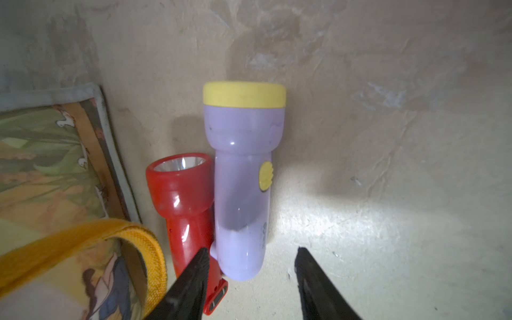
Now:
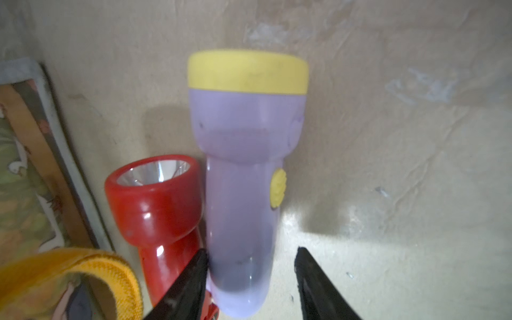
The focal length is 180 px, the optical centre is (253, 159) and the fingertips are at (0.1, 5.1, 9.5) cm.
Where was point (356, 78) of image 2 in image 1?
[329, 91]
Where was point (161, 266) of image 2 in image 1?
[182, 235]
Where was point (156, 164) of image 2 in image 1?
[180, 159]
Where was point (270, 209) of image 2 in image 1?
[260, 191]
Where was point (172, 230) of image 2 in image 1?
[192, 206]
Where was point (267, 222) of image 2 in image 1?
[259, 201]
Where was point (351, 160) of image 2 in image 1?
[330, 155]
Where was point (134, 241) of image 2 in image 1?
[164, 213]
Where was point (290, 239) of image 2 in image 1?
[285, 222]
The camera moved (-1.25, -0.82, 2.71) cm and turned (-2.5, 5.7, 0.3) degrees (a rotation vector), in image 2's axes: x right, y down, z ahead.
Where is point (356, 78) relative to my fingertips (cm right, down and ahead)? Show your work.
Same point in image 1: (329, 91)
Lens distortion: small
Corrected for the turn = (329, 91) rotated by (2.5, -5.7, -0.3) degrees = (309, 84)
Shift in x = 309 − 356 = -47 px
Pixels from centre = 309 − 253 = 56 px
Depth = (focal length × move right − pixels from centre × move ahead) / shift = (180 × (-1.25) − 56 × 2.71) / (-47) = (-225 − 151.76) / (-47) = -376.76 / (-47) = 8.0 cm
Right of the camera ≈ 4.6 cm
Down from the camera ≈ -3.3 cm
From the fingertips = (right, down, depth) − fingertips = (4.6, -3.3, 8.0) − (0.1, 5.1, 9.5) = (4.5, -8.4, -1.5) cm
Between the fingers? no
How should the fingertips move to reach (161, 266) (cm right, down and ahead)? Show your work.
Same point in image 1: (182, 235)
Lens distortion: small
Corrected for the turn = (182, 235) rotated by (2.5, -5.7, -0.3) degrees = (162, 230)
Shift in y = 230 − 266 = -36 px
Pixels from centre = 230 − 159 = 71 px
Depth = (focal length × move down − pixels from centre × move ahead) / shift = (180 × (-0.82) − 71 × 2.71) / (-36) = (-147.6 − 192.41) / (-36) = -340.01 / (-36) = 9.4 cm
Right of the camera ≈ -4.8 cm
Down from the camera ≈ 5.2 cm
From the fingertips = (right, down, depth) − fingertips = (-4.8, 5.2, 9.4) − (0.1, 5.1, 9.5) = (-4.9, 0.1, -0.1) cm
Between the fingers? maybe
